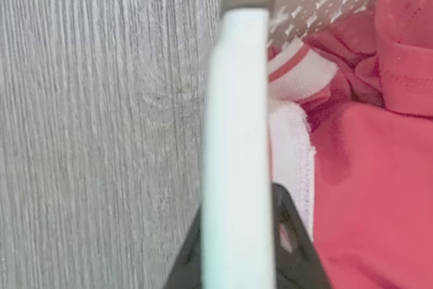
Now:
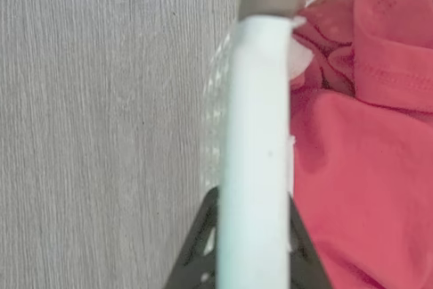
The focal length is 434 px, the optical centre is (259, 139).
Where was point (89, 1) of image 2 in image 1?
[99, 132]
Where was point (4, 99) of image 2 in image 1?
out of view
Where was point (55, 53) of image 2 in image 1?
[37, 241]
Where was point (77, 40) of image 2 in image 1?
[79, 210]
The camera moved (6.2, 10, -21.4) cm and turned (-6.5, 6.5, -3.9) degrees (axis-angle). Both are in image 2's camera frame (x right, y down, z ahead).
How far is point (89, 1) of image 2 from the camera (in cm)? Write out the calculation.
Same point in image 1: (99, 132)
Lens distortion: small
With the camera's turn undone = (99, 132) rotated by (6.5, -6.5, 3.9) degrees = (41, 67)
Shift in y = 67 - 1 = 66 px
Pixels from centre = 67 - 139 = -72 px
Depth = (focal length · move down - pixels from centre · move ahead) / shift = (434 · 10 - (-72) · (-21.4)) / 66 = (4340 - 1540.8) / 66 = 2799.2 / 66 = 42.4 cm
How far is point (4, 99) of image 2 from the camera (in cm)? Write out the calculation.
Same point in image 1: out of view, so can't triangulate
Depth ≈ 40.3 cm
